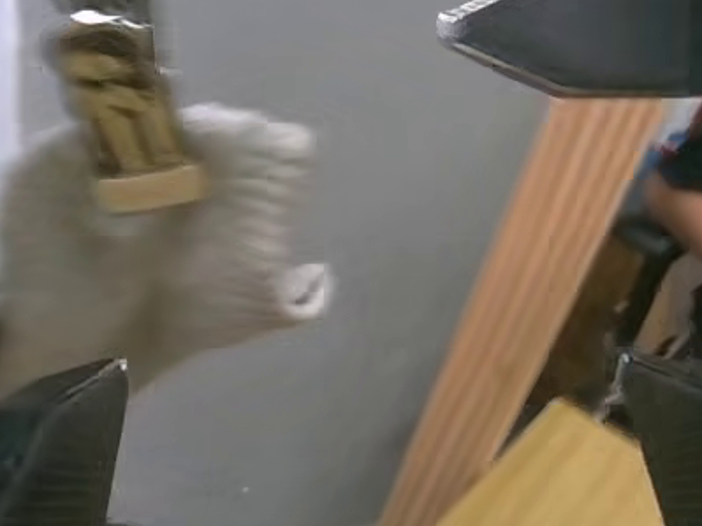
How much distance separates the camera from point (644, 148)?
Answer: That's 13.1 inches.
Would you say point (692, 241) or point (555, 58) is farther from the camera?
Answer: Point (692, 241), by depth.
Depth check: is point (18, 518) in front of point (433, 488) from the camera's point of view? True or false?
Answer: True.
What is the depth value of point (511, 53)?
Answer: Looks like 4.9 inches.
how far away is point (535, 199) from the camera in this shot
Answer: 13.9 inches.
